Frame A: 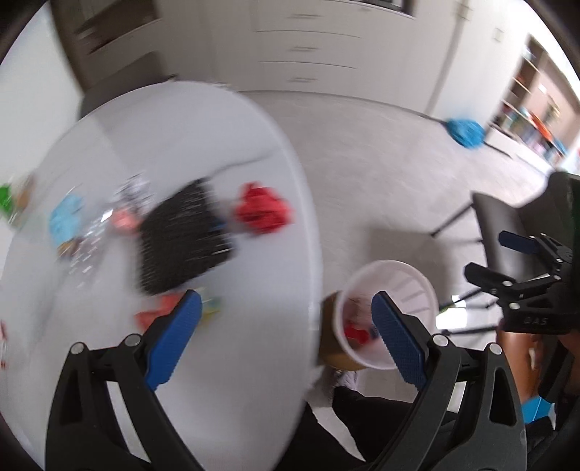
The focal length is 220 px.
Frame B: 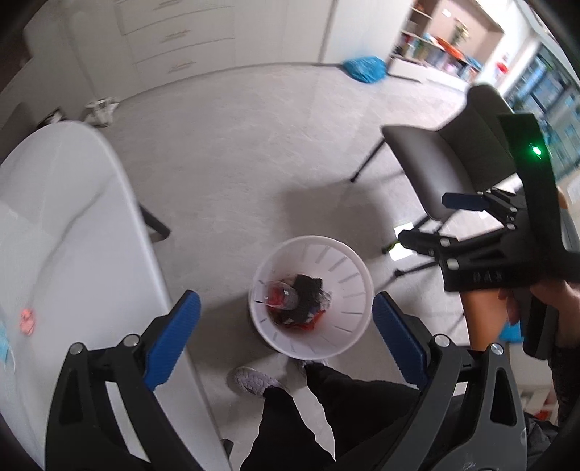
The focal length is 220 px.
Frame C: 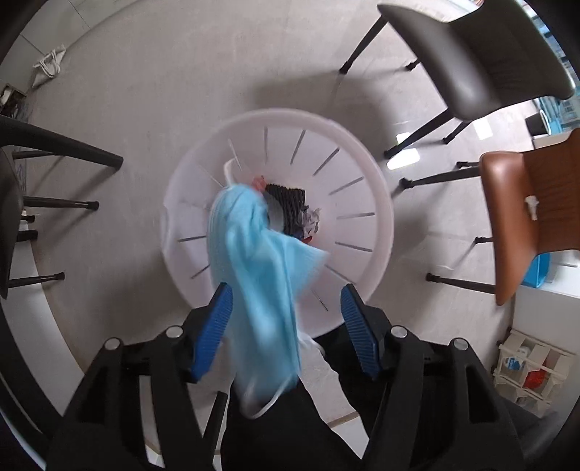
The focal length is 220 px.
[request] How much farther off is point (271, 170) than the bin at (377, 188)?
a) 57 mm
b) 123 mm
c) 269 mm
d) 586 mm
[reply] b
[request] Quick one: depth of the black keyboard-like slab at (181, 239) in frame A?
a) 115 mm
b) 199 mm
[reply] b
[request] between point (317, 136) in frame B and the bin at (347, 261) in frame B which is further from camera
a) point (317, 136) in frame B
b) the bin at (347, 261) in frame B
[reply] a
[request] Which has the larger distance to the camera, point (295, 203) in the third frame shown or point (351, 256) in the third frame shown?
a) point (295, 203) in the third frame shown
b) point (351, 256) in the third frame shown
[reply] a
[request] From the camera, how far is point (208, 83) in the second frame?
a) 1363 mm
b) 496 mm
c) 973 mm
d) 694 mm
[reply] a
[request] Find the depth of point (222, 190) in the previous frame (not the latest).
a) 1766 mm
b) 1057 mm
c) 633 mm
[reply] b
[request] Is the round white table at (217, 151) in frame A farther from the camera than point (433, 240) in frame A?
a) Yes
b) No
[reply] b
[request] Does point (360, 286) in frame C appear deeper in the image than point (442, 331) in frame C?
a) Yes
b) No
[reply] b
